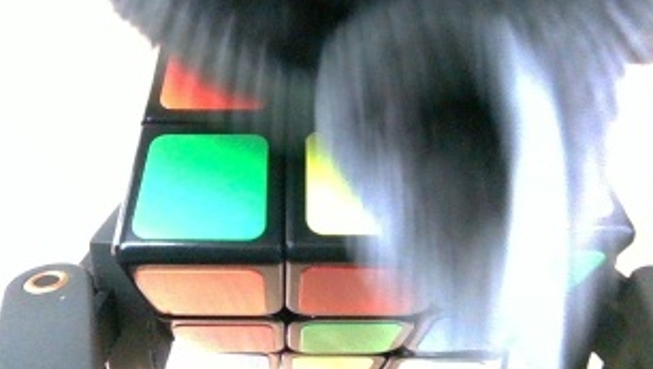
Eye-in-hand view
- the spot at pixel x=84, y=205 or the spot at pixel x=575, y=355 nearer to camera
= spot at pixel x=575, y=355
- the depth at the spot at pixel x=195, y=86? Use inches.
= 3.1
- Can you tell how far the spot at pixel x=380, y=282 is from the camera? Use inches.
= 2.8
